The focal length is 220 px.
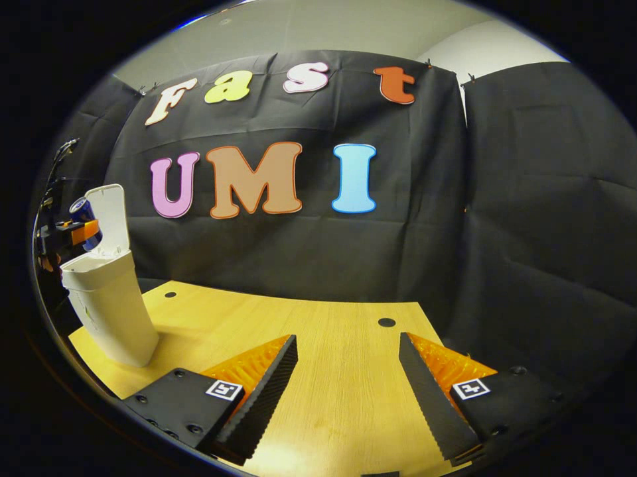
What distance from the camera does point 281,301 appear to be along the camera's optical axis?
747mm

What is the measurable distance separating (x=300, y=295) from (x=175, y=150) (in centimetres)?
89.3

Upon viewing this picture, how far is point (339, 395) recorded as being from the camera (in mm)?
312

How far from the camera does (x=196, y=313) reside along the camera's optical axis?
24.02 inches

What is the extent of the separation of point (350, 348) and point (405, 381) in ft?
0.583

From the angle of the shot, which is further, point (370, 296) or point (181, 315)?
point (370, 296)

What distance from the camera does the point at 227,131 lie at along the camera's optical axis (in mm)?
725

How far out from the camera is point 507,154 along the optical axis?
47.8cm

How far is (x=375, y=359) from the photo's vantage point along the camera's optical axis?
42.2 centimetres

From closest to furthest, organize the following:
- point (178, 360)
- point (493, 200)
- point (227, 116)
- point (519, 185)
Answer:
point (178, 360)
point (519, 185)
point (493, 200)
point (227, 116)

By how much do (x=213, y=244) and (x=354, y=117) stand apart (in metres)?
0.765

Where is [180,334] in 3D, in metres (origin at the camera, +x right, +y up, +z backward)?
(-0.406, -0.291, -0.472)

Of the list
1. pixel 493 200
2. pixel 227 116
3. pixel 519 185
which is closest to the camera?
pixel 519 185

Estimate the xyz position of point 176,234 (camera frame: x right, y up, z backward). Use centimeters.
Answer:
(-61.0, 3.6, -79.5)

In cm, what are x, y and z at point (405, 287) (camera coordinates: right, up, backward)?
(33.0, -20.9, -76.8)

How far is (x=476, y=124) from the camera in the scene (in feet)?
1.927

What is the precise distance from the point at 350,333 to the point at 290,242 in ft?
1.350

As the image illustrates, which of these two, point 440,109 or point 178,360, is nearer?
point 178,360

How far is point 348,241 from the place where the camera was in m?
0.757

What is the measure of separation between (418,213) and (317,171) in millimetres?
395

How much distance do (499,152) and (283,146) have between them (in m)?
0.780

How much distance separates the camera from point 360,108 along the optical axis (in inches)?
26.53

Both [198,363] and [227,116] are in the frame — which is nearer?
[198,363]
